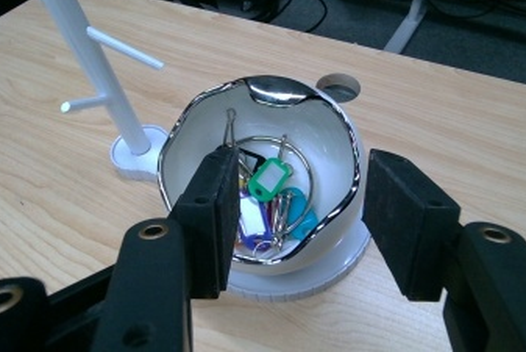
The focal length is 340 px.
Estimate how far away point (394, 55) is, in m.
0.406
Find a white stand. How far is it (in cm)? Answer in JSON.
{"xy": [139, 143], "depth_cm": 31.6}
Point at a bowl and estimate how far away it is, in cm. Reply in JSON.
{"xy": [316, 168], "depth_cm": 27.6}
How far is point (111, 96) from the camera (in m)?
0.270
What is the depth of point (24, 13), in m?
0.533
